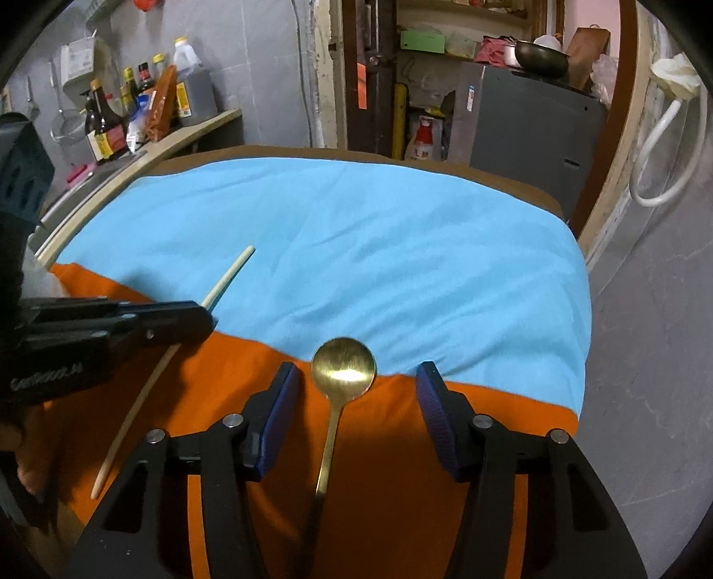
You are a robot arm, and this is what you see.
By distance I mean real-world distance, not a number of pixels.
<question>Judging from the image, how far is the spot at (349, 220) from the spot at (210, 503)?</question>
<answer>156 mm</answer>
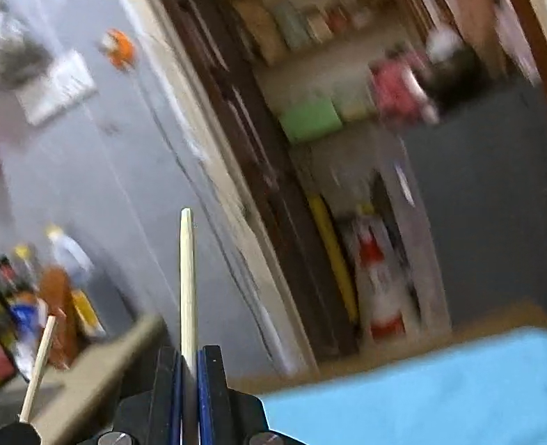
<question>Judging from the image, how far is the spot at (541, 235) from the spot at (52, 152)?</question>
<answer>1260 mm</answer>
